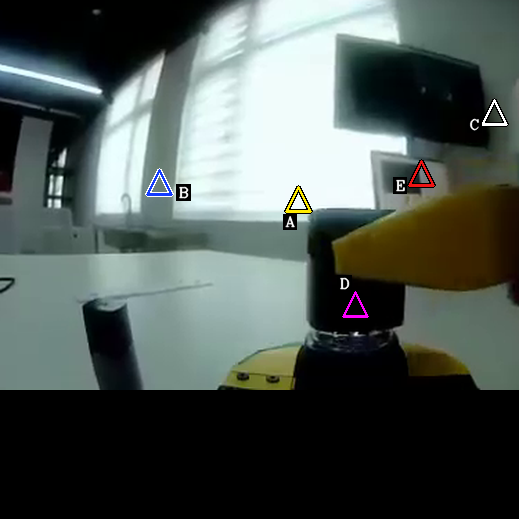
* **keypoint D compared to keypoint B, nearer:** keypoint D
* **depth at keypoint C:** 34.1 in
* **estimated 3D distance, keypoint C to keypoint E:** 16.8 in
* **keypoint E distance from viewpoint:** 38.5 in
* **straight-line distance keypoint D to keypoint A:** 55.1 in
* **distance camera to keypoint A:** 58.2 in
